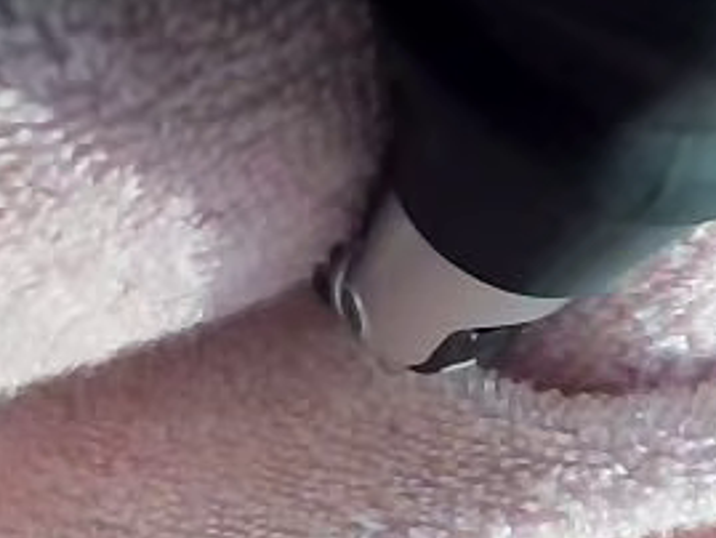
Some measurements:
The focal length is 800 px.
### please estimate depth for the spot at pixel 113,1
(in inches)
3.1 inches.

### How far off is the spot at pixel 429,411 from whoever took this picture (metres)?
0.090 metres.

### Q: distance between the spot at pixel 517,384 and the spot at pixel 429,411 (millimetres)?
10 millimetres.

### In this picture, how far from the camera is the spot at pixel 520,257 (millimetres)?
77 millimetres.

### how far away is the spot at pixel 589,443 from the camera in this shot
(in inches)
3.5 inches.

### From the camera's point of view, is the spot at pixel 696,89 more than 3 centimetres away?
Yep.

